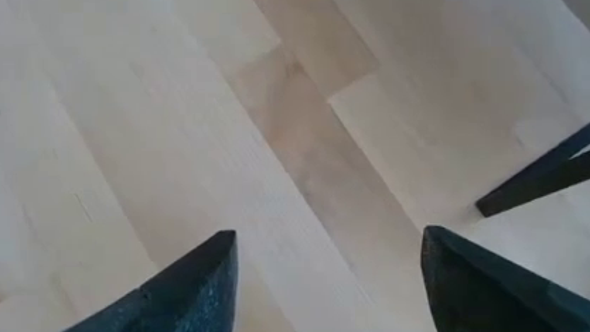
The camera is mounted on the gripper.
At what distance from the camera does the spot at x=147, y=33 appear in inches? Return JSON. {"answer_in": 12}
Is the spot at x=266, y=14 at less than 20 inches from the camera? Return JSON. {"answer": true}
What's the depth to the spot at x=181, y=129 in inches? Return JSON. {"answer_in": 11}
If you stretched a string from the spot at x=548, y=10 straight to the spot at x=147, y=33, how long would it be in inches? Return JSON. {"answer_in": 11}
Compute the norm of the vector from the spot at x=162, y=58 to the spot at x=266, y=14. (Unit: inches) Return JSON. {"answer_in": 3}
